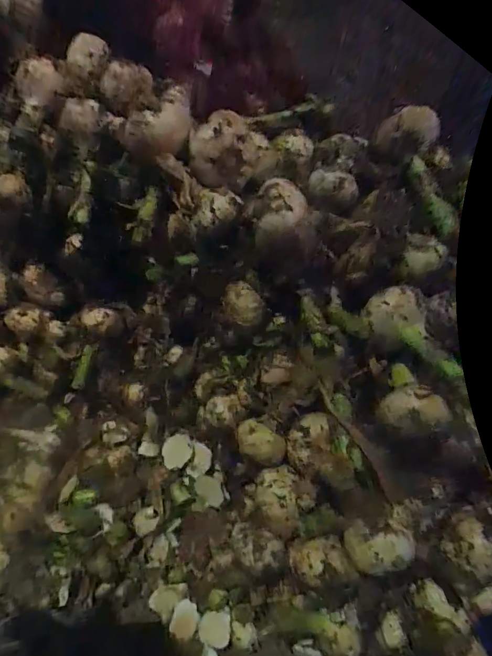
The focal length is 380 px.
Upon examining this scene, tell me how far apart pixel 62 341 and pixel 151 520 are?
23.5 centimetres

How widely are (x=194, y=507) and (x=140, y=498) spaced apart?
6.2 cm

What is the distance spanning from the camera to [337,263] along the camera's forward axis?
13.54 inches

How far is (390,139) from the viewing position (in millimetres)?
352

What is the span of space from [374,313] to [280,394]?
0.370 feet

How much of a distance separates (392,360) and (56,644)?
0.397m

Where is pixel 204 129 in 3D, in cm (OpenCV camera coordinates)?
(-3.6, -17.1, 33.0)

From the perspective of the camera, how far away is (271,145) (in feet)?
1.517

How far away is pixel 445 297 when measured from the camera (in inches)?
13.92

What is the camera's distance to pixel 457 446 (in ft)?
1.039

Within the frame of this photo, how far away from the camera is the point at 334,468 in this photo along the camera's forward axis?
323 mm

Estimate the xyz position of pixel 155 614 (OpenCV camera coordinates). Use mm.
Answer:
(-88, 278, 373)

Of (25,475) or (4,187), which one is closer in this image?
(4,187)

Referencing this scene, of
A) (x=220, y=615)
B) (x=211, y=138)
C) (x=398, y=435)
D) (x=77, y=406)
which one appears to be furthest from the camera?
(x=77, y=406)

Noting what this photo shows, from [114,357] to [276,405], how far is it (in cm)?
23.5

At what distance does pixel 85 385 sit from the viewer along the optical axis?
19.01 inches

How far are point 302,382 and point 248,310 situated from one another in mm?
83

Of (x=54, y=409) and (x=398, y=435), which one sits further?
(x=54, y=409)

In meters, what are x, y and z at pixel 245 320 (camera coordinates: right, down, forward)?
(0.000, -0.007, 0.365)

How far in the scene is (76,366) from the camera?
1.572 feet

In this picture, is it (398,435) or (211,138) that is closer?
(398,435)

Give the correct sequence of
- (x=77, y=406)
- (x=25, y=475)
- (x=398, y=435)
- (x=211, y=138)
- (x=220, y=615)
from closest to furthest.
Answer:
(x=398, y=435) → (x=211, y=138) → (x=220, y=615) → (x=25, y=475) → (x=77, y=406)

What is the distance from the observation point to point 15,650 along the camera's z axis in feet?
1.122
